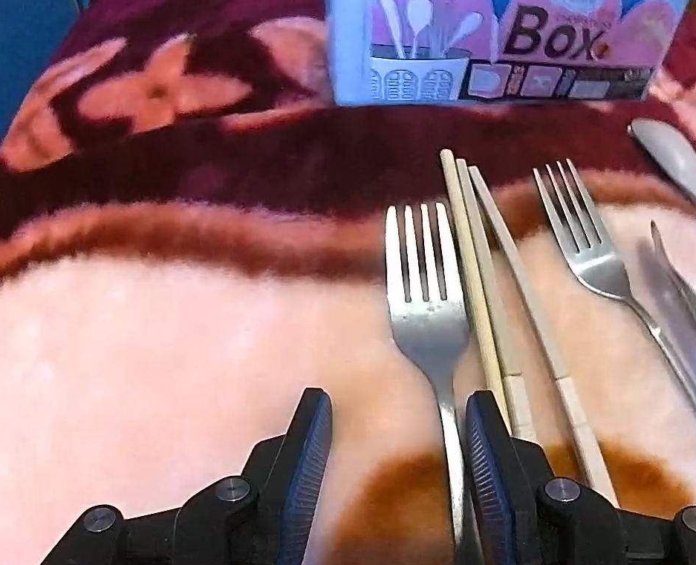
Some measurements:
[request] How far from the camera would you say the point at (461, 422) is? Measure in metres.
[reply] About 0.120 m.
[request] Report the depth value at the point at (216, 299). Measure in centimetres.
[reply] About 14.4 cm.
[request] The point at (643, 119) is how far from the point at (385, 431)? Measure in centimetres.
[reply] About 20.7 cm.
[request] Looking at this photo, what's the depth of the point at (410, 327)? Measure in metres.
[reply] About 0.135 m.
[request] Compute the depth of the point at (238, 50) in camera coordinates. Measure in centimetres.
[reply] About 23.5 cm.
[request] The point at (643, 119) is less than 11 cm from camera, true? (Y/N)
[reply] N.
